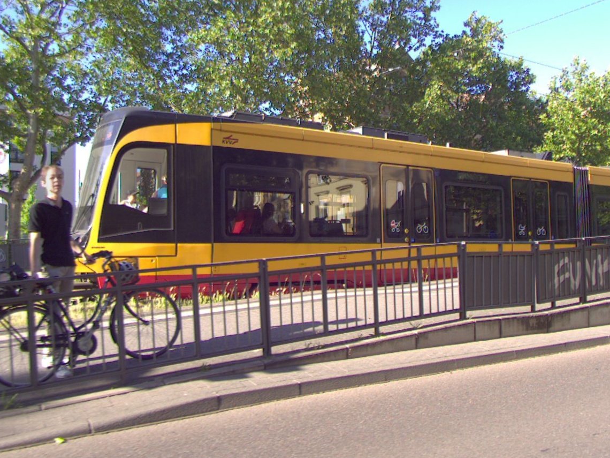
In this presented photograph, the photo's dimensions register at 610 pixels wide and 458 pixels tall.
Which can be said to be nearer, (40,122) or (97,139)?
(97,139)

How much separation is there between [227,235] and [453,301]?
12.7 ft

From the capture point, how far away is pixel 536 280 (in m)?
7.65

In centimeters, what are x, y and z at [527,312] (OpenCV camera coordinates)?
(304, 109, 730)

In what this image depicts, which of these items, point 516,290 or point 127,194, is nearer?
point 516,290

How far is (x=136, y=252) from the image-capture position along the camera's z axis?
328 inches

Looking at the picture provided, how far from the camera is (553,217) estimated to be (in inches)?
555

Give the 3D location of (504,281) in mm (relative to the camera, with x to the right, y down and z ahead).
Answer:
(2715, 692, 7284)

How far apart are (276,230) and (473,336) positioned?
4128mm

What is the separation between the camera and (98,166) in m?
10.0

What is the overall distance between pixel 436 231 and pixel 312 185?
3115mm

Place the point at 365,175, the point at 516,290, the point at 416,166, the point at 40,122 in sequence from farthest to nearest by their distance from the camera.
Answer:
the point at 40,122 > the point at 416,166 > the point at 365,175 > the point at 516,290

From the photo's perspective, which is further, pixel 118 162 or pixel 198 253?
pixel 118 162

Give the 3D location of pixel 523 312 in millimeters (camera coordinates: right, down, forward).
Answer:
(2990, 1091, 7313)

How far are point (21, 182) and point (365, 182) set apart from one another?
19.4 m

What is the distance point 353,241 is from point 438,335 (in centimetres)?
425

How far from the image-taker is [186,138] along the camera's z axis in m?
8.74

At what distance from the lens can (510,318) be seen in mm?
7121

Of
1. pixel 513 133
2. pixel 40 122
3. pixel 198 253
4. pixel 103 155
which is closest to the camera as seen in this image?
pixel 198 253

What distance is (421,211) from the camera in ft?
38.2

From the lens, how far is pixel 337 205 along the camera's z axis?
11281 mm

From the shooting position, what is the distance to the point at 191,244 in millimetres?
8706

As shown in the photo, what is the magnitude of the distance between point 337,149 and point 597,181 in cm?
923
